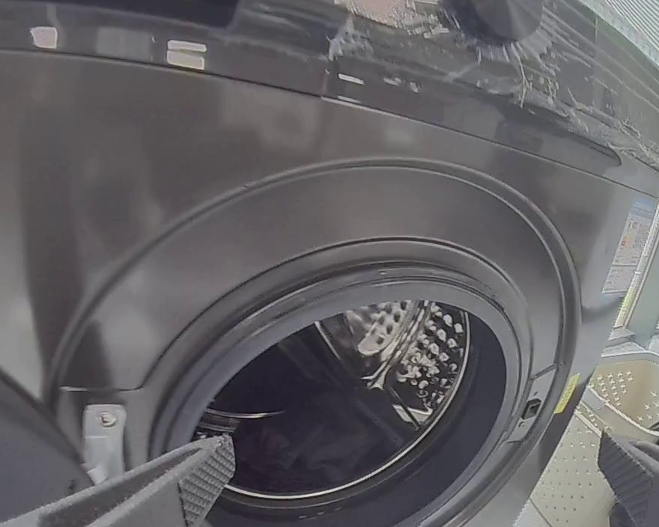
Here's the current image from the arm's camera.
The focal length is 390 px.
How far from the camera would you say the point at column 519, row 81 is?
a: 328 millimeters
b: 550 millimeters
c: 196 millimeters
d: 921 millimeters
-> c
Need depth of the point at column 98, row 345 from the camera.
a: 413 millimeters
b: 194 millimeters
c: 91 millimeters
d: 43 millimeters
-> b
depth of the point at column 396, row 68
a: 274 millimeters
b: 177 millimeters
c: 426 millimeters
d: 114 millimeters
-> b
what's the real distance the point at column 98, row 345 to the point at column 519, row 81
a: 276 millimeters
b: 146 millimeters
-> a
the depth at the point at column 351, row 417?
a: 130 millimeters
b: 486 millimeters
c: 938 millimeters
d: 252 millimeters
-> b
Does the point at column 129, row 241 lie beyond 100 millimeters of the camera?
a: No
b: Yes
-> b
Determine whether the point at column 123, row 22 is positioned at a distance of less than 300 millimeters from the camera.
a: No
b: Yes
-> b
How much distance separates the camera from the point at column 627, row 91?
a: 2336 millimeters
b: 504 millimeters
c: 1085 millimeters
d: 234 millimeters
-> d
